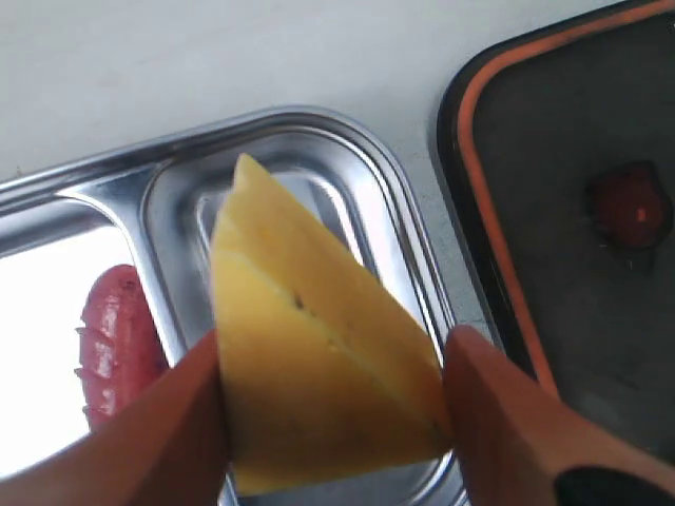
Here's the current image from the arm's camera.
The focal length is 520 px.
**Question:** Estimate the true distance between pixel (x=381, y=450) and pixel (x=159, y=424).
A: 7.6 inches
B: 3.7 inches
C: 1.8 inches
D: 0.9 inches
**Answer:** C: 1.8 inches

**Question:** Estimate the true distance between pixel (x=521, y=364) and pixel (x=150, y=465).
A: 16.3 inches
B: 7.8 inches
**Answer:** B: 7.8 inches

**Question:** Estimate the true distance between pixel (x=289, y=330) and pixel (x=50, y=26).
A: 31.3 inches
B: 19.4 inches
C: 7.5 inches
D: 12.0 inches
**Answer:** C: 7.5 inches

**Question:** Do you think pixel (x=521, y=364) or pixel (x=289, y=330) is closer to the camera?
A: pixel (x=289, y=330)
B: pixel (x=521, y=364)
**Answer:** A: pixel (x=289, y=330)

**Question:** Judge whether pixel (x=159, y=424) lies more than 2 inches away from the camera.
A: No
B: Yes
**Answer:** B: Yes

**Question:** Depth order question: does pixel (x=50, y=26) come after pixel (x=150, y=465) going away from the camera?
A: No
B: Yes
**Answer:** B: Yes

